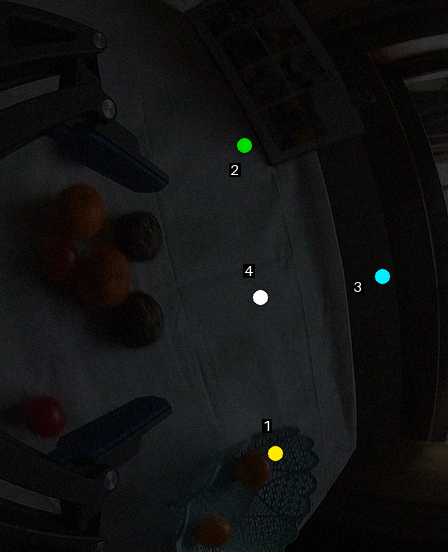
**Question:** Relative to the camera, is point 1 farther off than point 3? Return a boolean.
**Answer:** False

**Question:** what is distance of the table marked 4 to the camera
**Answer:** 309mm.

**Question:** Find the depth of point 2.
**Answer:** 320mm.

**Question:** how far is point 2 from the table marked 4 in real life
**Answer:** 192mm.

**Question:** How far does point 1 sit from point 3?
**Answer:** 553mm.

